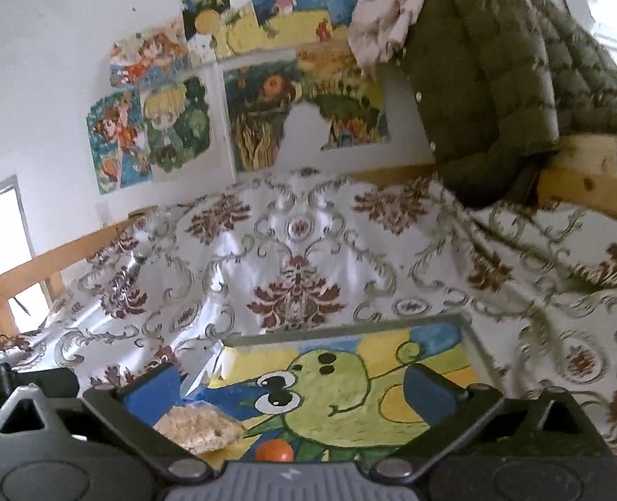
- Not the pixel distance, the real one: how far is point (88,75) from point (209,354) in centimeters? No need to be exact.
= 128
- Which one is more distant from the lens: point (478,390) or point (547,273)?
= point (547,273)
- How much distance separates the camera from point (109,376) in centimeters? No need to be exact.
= 42
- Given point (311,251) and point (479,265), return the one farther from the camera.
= point (311,251)
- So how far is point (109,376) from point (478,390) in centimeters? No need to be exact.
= 49
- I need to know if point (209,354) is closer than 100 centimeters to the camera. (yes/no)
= Yes
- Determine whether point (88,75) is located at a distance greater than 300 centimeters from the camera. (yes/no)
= No
